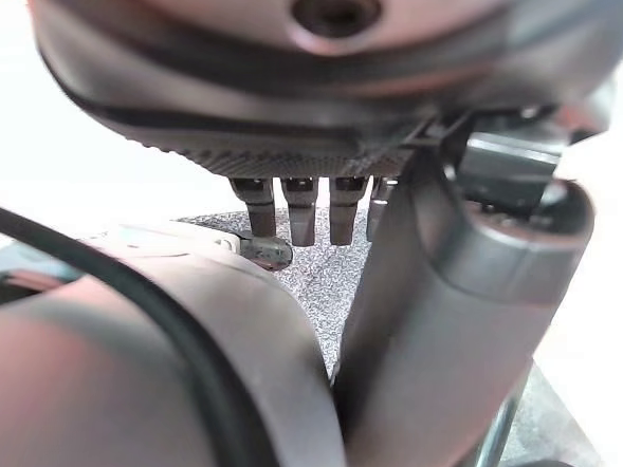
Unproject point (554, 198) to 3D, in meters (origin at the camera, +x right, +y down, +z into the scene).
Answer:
(0.047, -0.007, 0.060)

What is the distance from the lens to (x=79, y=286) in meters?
0.080

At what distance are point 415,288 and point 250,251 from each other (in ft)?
1.789

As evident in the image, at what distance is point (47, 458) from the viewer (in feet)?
0.147

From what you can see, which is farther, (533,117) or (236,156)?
(236,156)

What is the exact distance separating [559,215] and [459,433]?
0.185ft

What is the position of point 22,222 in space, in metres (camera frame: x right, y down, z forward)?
(-0.064, -0.002, 0.074)

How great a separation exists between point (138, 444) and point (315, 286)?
0.579 m

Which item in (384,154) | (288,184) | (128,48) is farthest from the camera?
(288,184)

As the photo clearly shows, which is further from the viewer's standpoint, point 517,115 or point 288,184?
point 288,184

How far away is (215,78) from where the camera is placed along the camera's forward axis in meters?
0.054

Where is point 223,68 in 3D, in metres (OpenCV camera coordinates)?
(-0.013, -0.025, 0.052)

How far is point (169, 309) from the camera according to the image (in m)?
0.070

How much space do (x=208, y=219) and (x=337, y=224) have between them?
492mm

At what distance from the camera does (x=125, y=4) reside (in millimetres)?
45

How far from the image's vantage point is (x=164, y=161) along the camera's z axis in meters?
0.604

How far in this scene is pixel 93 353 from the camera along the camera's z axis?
0.200ft

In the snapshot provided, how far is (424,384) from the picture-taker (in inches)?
2.73

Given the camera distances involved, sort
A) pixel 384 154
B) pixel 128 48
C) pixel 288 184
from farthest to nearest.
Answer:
pixel 288 184
pixel 384 154
pixel 128 48

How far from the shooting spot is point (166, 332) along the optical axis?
0.068 m

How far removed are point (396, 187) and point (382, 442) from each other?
6.6 cm

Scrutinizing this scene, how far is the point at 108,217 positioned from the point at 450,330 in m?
0.656
